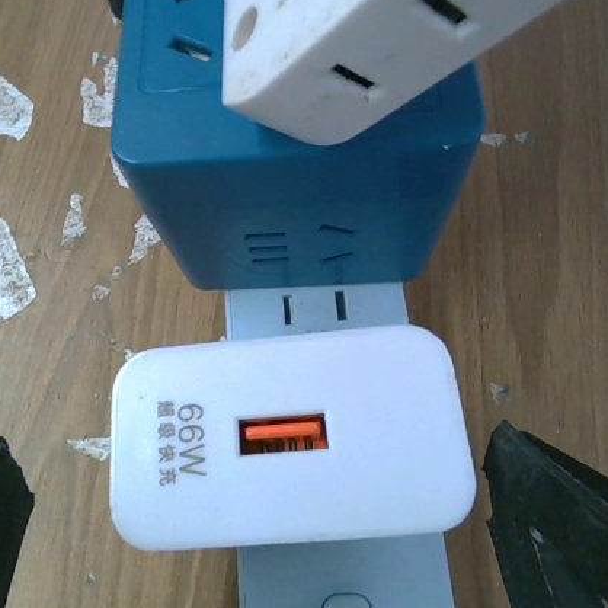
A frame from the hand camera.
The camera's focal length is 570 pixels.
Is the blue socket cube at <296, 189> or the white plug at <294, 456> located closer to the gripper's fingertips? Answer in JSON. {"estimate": "white plug"}
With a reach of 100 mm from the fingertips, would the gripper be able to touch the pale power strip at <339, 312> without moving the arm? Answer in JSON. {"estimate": true}
